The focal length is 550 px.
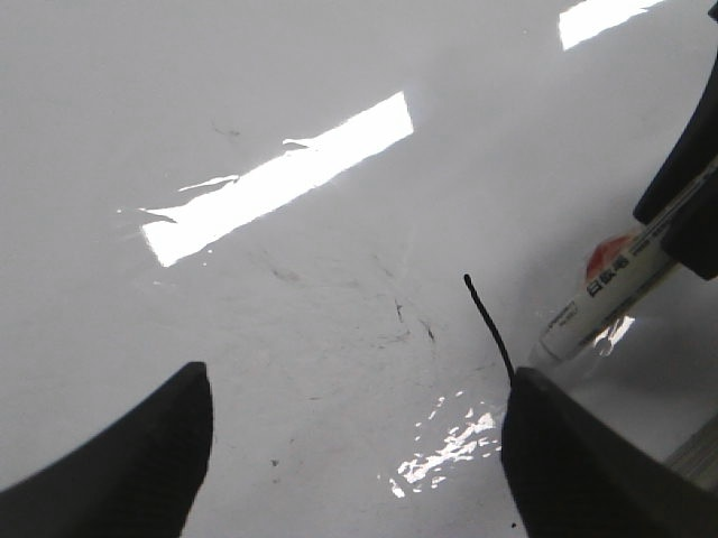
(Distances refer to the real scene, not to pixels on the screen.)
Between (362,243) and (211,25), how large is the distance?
0.428 ft

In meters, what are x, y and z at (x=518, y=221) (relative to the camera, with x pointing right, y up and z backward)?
(0.074, 0.012, -0.257)

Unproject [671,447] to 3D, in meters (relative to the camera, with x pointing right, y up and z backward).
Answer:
(0.128, -0.083, -0.230)

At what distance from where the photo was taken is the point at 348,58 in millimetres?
274

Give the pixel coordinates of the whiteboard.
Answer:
(282, 91)

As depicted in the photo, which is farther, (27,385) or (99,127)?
(99,127)

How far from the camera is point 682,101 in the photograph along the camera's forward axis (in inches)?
11.81

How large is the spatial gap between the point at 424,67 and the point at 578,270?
0.124 metres

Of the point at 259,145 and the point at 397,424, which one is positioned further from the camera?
the point at 259,145

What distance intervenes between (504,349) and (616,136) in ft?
0.433

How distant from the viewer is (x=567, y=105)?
11.26 inches

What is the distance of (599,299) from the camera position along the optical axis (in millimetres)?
199

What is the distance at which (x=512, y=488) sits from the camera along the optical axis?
109mm

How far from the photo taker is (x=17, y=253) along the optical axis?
0.215 metres

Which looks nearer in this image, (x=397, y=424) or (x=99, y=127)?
(x=397, y=424)

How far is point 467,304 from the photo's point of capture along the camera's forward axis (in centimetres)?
23.8

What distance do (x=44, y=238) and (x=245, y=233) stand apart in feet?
0.251

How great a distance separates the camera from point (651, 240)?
18.7 cm

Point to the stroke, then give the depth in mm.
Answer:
(490, 325), 236 mm
